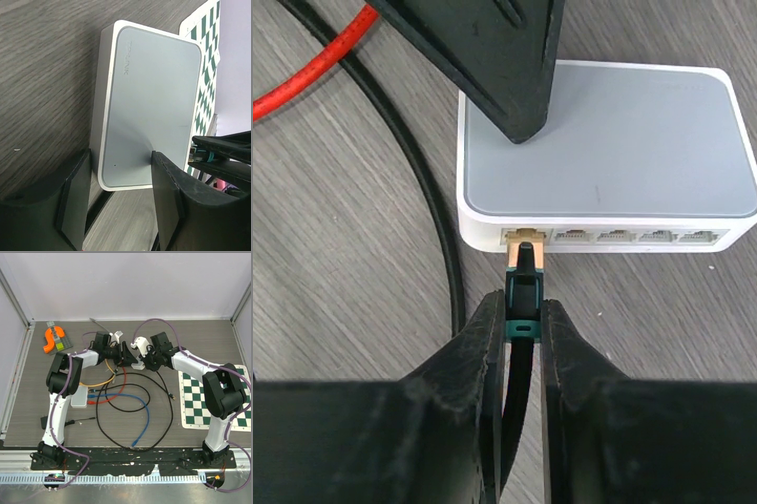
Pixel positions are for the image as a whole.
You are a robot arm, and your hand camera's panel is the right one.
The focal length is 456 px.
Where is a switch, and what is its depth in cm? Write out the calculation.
Location: (611, 158)
Edge pixels: (457, 156), (752, 156)
Size in pixels = 752 − 457 = 295 px
Actual size ≈ 10.0 cm
Distance from the camera = focal length × actual size / size in pixels = 456 × 10.0 / 295 = 15.5 cm
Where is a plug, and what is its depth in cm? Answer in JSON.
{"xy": [523, 285], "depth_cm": 13.8}
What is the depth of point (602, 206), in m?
0.142
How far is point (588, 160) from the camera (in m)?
0.148
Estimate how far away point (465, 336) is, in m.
0.104
